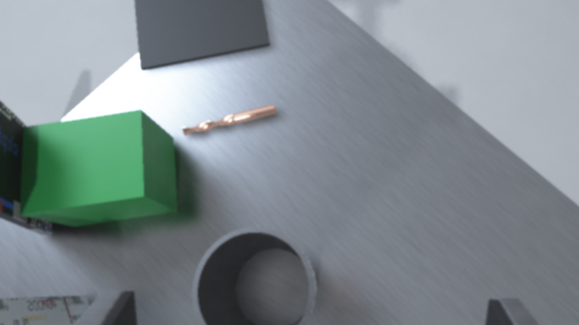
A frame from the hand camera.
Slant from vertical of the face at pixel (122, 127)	90 degrees
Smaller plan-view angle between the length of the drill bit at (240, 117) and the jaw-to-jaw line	15 degrees
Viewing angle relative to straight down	15 degrees
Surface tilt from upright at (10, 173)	15 degrees
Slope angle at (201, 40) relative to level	0 degrees
